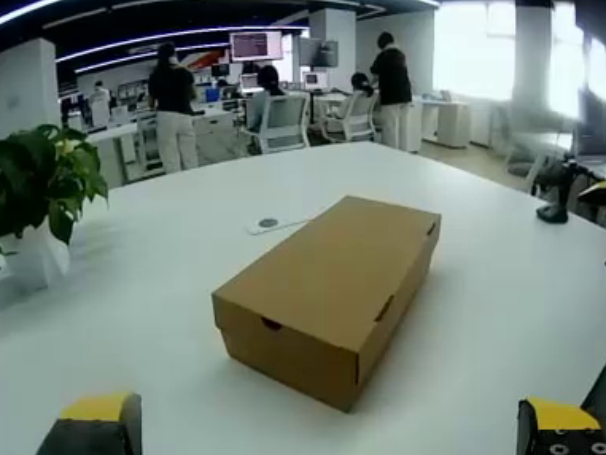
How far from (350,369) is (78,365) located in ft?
1.126

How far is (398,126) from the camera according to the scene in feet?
11.158

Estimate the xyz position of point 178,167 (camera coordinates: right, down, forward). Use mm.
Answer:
(-1085, -524, 2757)

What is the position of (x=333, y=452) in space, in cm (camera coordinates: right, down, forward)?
(2.2, 19.3, 24.1)

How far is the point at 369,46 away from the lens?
5.519 m

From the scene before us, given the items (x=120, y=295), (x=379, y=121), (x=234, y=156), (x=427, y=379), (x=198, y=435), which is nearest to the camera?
(x=198, y=435)

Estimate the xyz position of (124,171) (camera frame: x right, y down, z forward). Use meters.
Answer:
(-1.762, -0.569, 2.945)

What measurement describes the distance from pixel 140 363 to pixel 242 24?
22.434ft

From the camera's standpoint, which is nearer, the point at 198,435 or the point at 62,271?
the point at 198,435

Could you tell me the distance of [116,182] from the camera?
2.795m

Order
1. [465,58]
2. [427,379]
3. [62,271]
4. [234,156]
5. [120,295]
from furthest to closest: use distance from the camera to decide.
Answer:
[465,58], [234,156], [62,271], [120,295], [427,379]

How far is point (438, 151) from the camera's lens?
402.4cm

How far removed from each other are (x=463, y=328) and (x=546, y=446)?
1.114 ft

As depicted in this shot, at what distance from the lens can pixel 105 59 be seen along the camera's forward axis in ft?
16.805

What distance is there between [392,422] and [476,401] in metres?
0.091

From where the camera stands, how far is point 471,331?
1.178 ft

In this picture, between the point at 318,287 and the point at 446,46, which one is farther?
the point at 446,46

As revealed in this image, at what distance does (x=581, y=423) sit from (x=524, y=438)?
0.067ft

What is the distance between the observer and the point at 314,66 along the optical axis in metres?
3.507

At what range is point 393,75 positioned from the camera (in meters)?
3.066

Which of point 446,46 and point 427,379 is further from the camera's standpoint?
point 446,46

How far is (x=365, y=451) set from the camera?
0.785 ft

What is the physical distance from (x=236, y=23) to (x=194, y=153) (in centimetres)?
437.1
